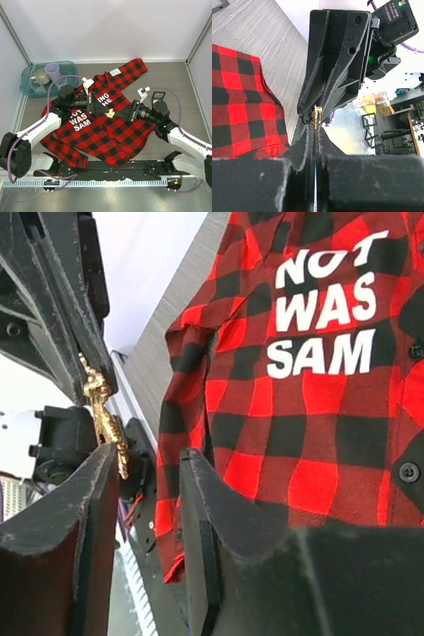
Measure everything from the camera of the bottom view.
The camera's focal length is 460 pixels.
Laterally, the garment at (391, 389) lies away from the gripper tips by 16.5cm right.
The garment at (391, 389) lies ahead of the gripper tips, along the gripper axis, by 12.9cm.
